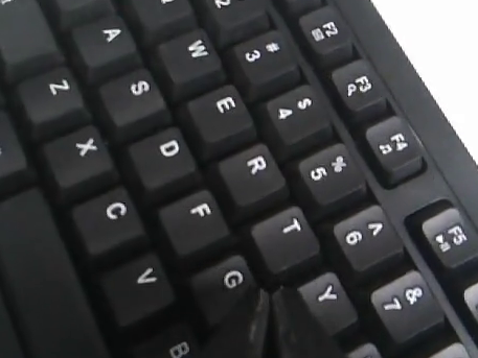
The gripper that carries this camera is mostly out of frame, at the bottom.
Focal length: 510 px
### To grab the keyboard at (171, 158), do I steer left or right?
left

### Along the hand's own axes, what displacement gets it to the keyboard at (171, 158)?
2.5 centimeters left, 4.0 centimeters up, 2.9 centimeters forward

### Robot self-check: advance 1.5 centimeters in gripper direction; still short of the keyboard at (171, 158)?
yes

